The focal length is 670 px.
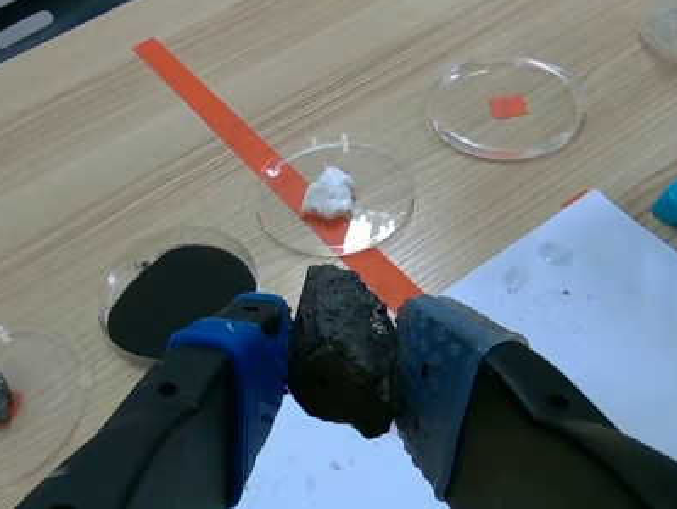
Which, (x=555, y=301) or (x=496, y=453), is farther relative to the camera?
(x=555, y=301)

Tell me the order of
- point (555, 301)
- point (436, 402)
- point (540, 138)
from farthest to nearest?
1. point (540, 138)
2. point (555, 301)
3. point (436, 402)

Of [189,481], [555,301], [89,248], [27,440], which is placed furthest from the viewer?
[89,248]

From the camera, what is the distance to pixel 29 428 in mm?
299

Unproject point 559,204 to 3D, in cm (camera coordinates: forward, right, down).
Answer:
(37.7, 11.7, -2.6)

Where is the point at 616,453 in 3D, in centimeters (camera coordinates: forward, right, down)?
(8.3, 3.4, 2.5)

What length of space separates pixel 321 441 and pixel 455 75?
26.7cm

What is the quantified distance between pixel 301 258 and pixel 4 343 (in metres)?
0.163

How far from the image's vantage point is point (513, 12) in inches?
19.41

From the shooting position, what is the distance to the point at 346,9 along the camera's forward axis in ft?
1.673

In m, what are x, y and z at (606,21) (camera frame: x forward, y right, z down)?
(0.480, 0.176, -0.154)

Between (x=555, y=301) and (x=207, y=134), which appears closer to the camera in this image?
(x=555, y=301)

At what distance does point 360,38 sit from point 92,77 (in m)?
0.192

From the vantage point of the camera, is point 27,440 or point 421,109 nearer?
point 27,440

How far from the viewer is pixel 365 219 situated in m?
0.375

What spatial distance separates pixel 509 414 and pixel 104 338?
27.3 centimetres

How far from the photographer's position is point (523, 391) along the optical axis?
97 mm

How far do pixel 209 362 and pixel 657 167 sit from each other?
1.150 feet

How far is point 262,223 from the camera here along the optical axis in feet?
1.236

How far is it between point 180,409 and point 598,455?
5.5 cm

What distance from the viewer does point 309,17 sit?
0.507m

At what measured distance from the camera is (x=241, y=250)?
36.5 cm

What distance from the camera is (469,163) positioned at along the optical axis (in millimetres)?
400
